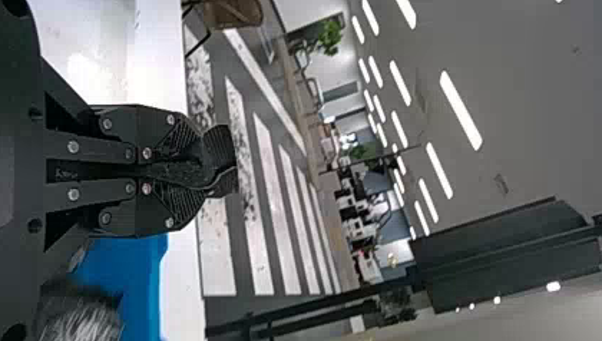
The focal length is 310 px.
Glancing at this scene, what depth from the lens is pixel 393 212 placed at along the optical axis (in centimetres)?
958.7

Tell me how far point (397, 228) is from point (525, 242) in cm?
875.8

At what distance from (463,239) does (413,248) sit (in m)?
0.22

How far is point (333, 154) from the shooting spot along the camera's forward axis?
832.6cm

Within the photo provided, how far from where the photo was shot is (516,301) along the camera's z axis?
1.98m

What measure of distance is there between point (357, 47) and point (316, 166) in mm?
3164

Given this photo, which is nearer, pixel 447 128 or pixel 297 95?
pixel 447 128

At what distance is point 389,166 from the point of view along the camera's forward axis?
23.065 feet

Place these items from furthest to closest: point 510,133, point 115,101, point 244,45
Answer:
1. point 244,45
2. point 510,133
3. point 115,101

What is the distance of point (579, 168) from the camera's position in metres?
2.48

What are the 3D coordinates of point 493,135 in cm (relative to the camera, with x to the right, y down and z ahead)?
(235.0, -42.9, 373.2)

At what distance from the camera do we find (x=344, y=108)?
26.891ft

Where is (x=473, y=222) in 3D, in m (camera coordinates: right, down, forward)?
(0.821, 0.249, 1.461)

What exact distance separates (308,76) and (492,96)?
5.20 m

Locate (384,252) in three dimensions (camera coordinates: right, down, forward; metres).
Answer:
(2.781, 2.736, 10.278)

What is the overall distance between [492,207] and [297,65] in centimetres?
554.2

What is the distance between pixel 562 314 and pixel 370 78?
6813 millimetres

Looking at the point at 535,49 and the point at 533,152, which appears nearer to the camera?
the point at 535,49

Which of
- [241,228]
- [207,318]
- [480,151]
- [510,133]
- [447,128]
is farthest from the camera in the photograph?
[447,128]

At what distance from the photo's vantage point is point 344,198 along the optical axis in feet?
31.29

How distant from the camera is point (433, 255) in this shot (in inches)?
55.25

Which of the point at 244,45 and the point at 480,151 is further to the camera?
the point at 244,45

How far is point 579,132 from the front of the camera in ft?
7.75
